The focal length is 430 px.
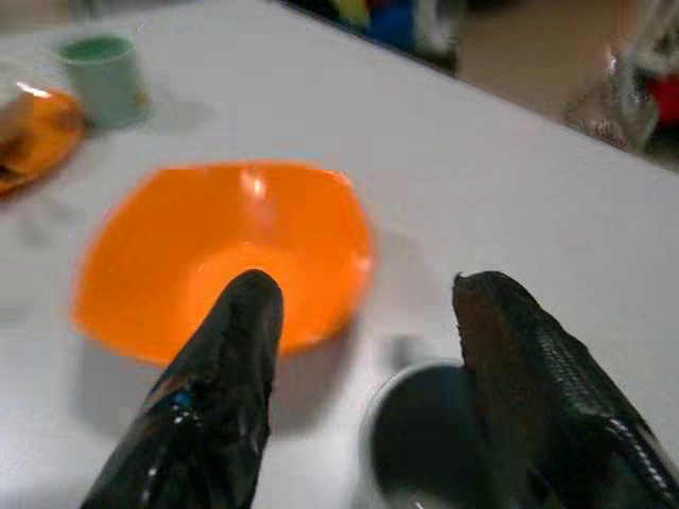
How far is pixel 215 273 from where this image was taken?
327 millimetres

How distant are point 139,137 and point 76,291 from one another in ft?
0.831

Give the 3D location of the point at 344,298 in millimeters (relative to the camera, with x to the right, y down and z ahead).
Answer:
(2, 29, 272)

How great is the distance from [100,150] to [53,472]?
321 millimetres

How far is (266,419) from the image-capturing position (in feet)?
0.248

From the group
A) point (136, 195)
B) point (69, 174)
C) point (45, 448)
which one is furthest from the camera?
point (69, 174)

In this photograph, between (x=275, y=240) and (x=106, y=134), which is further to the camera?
(x=106, y=134)

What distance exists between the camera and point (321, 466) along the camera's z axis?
0.232 metres

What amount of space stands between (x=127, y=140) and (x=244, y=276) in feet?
1.431

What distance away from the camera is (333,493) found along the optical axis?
0.220m

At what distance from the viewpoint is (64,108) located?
488mm

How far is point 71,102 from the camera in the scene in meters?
0.497

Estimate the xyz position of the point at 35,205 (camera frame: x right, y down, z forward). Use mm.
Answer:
(-270, -41, 383)

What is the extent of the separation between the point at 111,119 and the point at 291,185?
281mm

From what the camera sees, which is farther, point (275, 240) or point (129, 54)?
point (129, 54)

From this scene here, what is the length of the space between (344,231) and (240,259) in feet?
0.282

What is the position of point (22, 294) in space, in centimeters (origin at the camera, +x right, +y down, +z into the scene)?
(-22.7, 3.0, 30.9)

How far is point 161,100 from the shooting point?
521 millimetres

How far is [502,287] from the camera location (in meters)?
0.084

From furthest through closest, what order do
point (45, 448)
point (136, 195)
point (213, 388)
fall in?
point (136, 195) > point (45, 448) > point (213, 388)

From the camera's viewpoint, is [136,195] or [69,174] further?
[69,174]

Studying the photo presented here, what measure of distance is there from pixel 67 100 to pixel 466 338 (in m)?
0.566

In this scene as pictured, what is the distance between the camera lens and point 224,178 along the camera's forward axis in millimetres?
334
